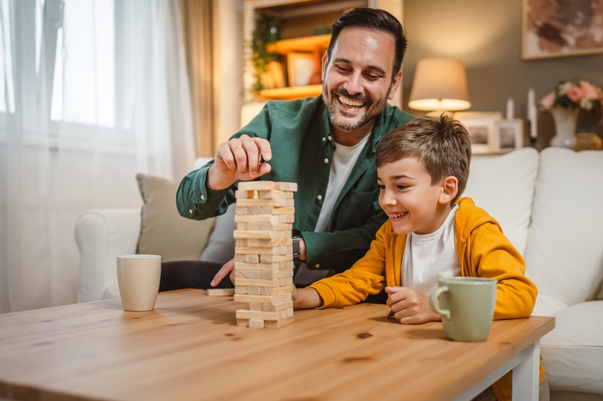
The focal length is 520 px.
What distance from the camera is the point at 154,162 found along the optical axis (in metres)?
3.13

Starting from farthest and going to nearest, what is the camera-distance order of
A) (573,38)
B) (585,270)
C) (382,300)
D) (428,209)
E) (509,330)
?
(573,38), (585,270), (382,300), (428,209), (509,330)

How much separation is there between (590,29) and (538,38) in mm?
301

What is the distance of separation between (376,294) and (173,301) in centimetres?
48

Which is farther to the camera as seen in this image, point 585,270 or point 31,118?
point 31,118

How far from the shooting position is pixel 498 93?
360 cm

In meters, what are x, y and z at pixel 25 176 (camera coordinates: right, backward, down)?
(-1.23, -2.33, -0.11)

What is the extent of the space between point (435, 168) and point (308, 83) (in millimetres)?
2634

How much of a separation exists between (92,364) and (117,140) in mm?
2466

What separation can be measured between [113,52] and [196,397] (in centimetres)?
274

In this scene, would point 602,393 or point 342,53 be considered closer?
point 602,393

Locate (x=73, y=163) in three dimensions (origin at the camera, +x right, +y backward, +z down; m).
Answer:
(-1.12, -2.56, -0.18)

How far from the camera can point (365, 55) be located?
4.71 feet

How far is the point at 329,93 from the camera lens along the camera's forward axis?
1.51m

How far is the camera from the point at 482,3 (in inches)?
144

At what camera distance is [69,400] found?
487mm

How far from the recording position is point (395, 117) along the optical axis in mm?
1606

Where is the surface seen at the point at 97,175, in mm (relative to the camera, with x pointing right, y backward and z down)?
(-1037, -2662, -128)

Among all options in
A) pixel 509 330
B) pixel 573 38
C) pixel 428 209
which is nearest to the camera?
pixel 509 330

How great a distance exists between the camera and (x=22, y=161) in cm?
230

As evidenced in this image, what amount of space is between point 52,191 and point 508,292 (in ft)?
7.22

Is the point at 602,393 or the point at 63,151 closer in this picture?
the point at 602,393

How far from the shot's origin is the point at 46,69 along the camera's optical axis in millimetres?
2414
